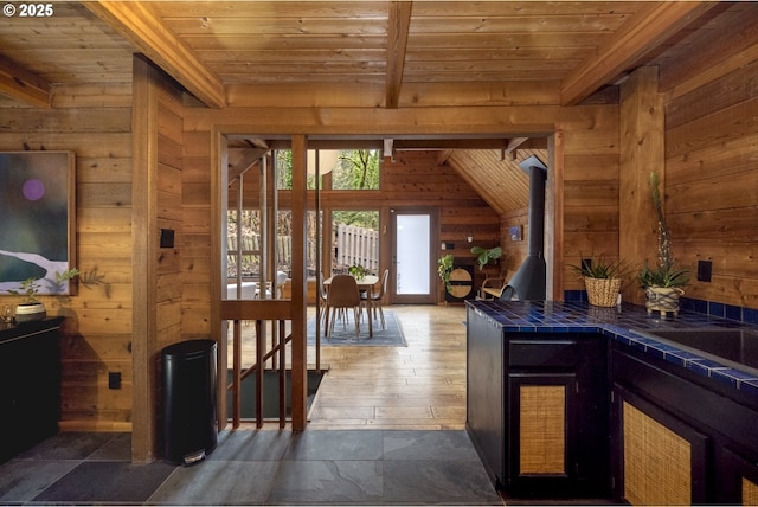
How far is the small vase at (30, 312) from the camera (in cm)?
216.4
